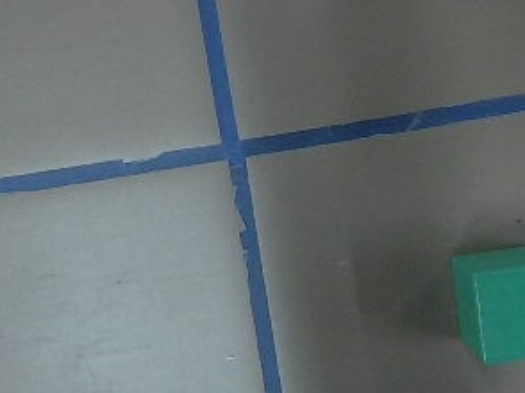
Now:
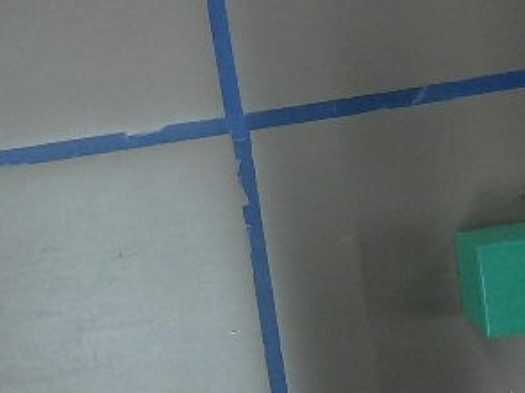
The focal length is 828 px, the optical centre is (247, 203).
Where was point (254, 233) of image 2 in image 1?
[251, 259]
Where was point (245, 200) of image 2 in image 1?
[242, 226]
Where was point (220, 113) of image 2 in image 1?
[216, 140]
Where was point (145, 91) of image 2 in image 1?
[142, 119]
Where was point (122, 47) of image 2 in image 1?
[118, 75]
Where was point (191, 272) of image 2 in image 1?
[189, 298]
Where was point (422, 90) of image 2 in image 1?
[417, 116]
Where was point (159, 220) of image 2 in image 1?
[157, 247]
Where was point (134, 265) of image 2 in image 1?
[132, 291]
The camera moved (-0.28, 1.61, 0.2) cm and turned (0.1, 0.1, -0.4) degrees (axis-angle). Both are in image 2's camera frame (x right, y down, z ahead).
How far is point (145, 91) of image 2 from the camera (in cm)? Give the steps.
Same point in image 1: (142, 119)
Lens distortion: small
Without the rotation = (142, 119) rotated by (-0.1, -0.1, 0.4) degrees = (141, 120)
Parallax in y = 120 - 91 = 29 px
Pixels from centre = 120 - 203 = -83 px
Depth = (focal length * move down - pixels from centre * move ahead) / parallax = (828 * 1.61 - (-83) * 0.2) / 29 = (1333.08 - (-16.6)) / 29 = 1349.68 / 29 = 46.5 cm
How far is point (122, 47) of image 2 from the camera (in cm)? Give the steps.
Same point in image 1: (118, 75)
Lens distortion: small
Without the rotation = (118, 75) rotated by (-0.1, -0.1, 0.4) degrees = (117, 76)
Parallax in y = 76 - 47 = 29 px
Pixels from centre = 76 - 203 = -127 px
Depth = (focal length * move down - pixels from centre * move ahead) / parallax = (828 * 1.61 - (-127) * 0.2) / 29 = (1333.08 - (-25.4)) / 29 = 1358.48 / 29 = 46.8 cm
